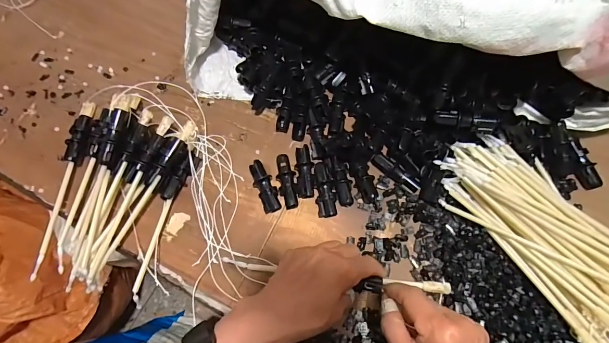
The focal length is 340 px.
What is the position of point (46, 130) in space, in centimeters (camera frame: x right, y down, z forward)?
(-34.6, -5.5, 45.6)

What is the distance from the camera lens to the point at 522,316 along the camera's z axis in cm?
36.1

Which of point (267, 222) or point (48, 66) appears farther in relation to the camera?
point (48, 66)

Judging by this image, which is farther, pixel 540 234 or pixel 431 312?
pixel 540 234

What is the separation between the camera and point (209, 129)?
45.8cm

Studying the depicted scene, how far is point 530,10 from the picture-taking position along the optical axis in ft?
0.958

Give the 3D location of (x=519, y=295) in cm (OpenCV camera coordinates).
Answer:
(23.6, 13.6, 37.3)

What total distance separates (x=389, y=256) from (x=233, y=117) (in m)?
0.271

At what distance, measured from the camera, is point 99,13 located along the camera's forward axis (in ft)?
1.696

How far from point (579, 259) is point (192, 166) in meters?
0.445

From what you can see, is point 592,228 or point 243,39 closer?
point 592,228

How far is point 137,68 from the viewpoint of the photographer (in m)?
0.488

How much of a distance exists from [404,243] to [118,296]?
2.326 feet

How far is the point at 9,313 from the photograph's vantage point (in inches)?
21.66

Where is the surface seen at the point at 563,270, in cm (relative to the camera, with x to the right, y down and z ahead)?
(27.6, 10.5, 36.1)

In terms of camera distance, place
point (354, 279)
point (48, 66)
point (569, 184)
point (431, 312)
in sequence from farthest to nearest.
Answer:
point (48, 66), point (569, 184), point (354, 279), point (431, 312)

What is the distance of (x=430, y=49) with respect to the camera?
0.397 metres

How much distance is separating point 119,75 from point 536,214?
56.1cm

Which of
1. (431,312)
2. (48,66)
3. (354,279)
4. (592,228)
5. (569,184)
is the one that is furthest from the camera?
(48,66)

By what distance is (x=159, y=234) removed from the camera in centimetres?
40.0

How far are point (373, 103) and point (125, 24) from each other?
38.8cm

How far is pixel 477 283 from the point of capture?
1.240ft

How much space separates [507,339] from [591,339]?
0.254 feet
